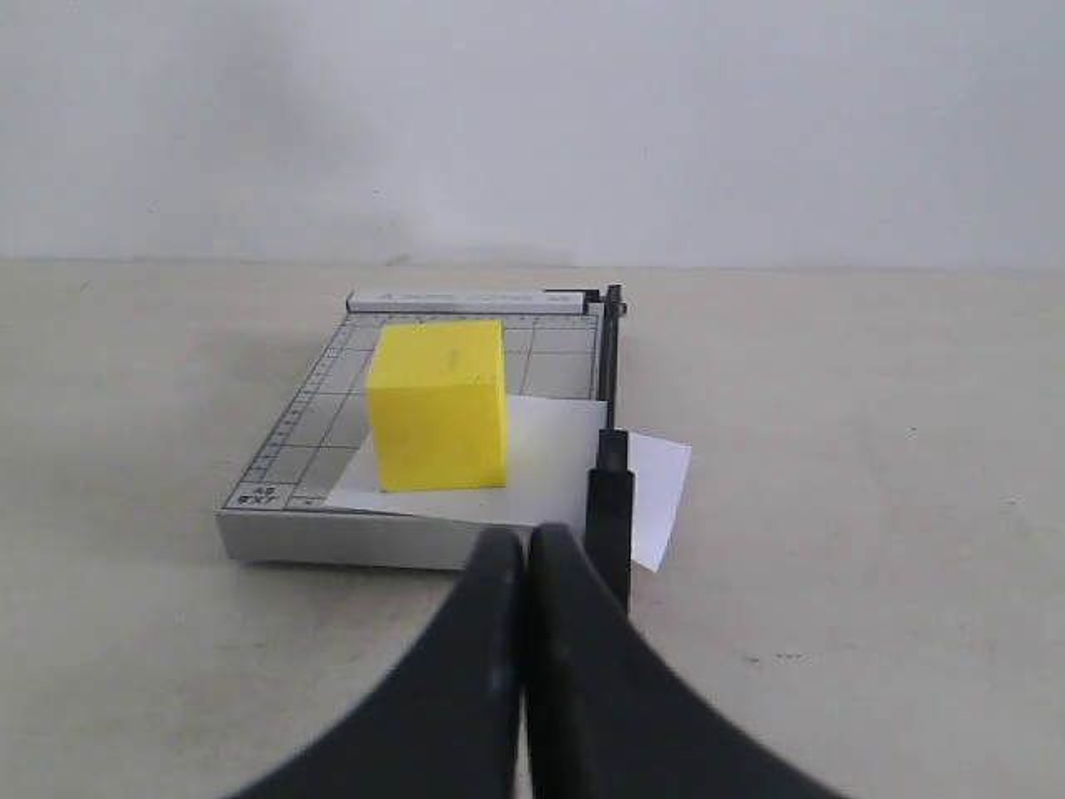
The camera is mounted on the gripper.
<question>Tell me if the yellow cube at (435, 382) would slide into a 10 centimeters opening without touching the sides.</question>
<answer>Yes</answer>
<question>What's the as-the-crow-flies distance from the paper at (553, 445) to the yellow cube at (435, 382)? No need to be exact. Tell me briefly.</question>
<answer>Close to 8 centimeters.</answer>
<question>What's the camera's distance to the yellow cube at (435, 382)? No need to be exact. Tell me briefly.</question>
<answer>Its depth is about 37 centimeters.</answer>
